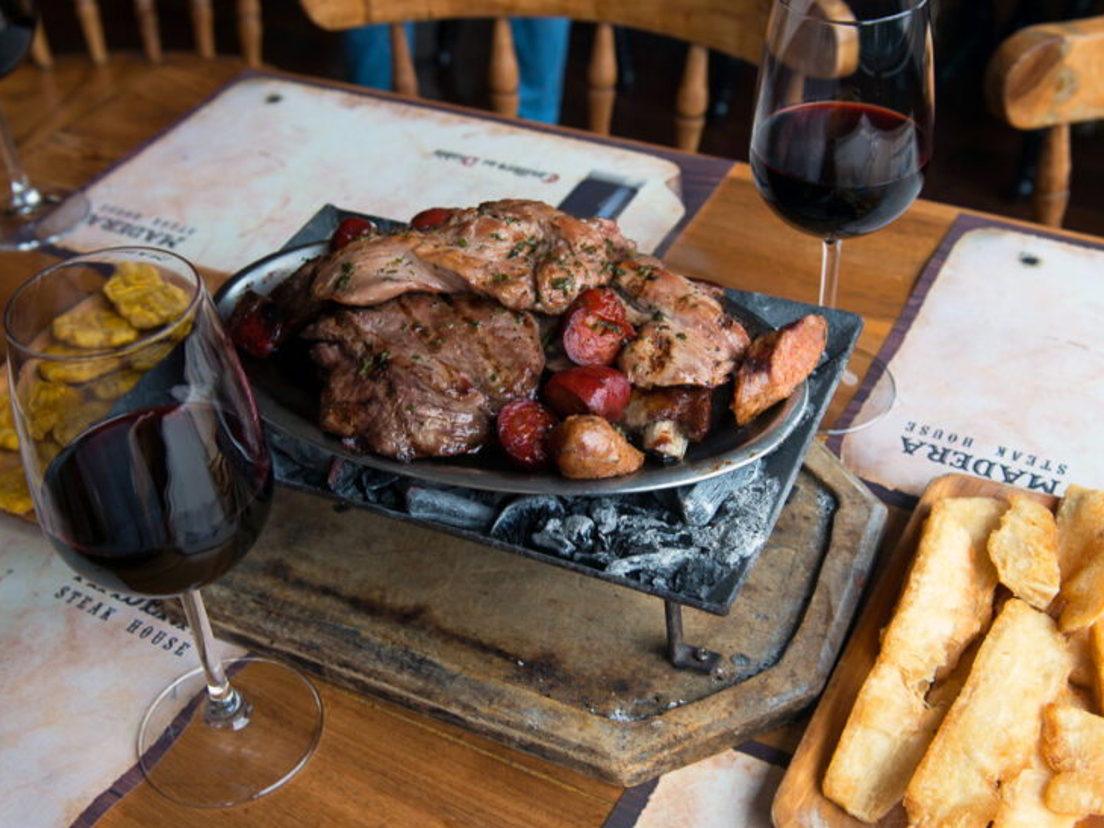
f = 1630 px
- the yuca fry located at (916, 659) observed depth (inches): 26.6
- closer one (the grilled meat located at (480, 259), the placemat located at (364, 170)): grilled meat
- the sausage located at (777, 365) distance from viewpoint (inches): 28.3
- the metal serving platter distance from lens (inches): 27.4
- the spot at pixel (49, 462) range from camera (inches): 23.9
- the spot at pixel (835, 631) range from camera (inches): 28.5
